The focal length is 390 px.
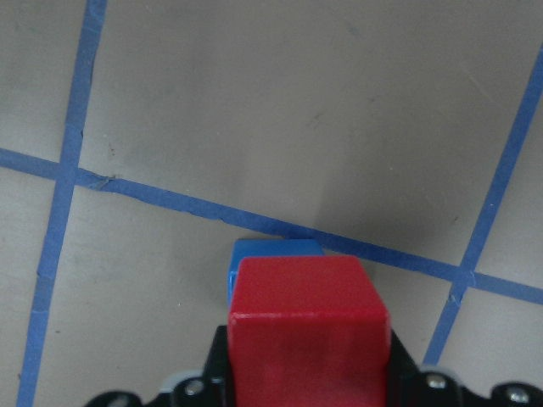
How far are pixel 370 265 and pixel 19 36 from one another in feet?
0.741

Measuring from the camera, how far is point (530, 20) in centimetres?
21.0

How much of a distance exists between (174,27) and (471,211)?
193 mm

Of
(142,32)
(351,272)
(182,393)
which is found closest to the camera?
(182,393)

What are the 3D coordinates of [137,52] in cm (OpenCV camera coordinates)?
(-7.0, -7.8, 20.4)

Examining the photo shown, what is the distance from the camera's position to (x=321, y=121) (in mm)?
216

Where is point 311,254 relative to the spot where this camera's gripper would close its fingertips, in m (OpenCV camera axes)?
(0.008, -0.031, 0.041)

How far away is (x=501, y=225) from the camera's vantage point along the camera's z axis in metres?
0.232

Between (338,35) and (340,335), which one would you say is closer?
(340,335)

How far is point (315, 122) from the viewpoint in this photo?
21.6 centimetres

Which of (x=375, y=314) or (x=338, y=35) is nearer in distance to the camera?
(x=375, y=314)

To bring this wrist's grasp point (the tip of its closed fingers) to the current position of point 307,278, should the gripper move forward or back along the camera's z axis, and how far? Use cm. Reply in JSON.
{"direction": "back", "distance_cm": 1.8}

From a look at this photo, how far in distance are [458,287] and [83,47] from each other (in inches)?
9.84

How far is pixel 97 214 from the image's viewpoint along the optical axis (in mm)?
220

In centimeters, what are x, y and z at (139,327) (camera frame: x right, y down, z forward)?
(-7.9, 7.4, 23.4)

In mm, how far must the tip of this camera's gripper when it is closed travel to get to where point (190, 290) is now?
93

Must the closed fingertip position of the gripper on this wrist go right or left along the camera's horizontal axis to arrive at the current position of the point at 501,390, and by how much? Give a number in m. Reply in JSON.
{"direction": "right", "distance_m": 0.050}

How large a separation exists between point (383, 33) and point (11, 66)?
0.194 m

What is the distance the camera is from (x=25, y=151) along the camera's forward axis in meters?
0.211

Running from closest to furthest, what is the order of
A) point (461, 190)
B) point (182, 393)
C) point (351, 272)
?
1. point (182, 393)
2. point (351, 272)
3. point (461, 190)

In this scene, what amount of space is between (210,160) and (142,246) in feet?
0.207

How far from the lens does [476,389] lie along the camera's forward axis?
25.4 cm

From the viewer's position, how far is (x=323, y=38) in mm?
207

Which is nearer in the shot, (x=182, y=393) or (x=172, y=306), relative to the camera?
(x=182, y=393)

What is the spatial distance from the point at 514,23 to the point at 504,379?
0.216 metres

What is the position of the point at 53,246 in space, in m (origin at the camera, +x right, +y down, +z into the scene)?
(-0.124, 0.024, 0.222)

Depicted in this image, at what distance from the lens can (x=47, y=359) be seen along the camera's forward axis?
23.5 cm
